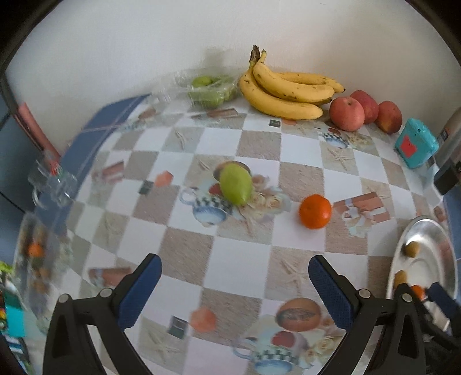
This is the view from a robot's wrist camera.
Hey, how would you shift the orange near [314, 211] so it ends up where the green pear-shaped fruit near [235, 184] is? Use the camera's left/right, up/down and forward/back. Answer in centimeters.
8.4 centimeters left, 2.9 centimeters up, 2.4 centimeters forward
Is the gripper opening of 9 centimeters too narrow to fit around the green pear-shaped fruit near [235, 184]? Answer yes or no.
no
